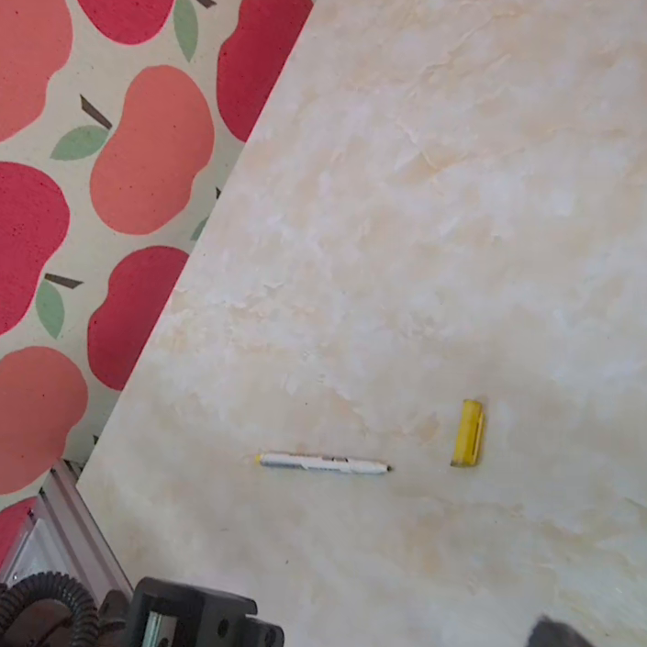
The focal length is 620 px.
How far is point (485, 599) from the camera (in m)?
0.365
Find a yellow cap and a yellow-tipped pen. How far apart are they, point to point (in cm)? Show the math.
Yellow cap: pixel (470, 432), depth ≈ 39.8 cm
Yellow-tipped pen: pixel (323, 462), depth ≈ 47.4 cm
Offset in the image plane ≈ 9.1 cm
Depth offset = 47.4 − 39.8 = 7.6 cm
Straight-line distance = √(offset in the image plane² + depth offset²) = √(9.1² + 7.6²) = 11.9 cm
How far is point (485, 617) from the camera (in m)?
0.361
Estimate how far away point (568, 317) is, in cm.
38.5
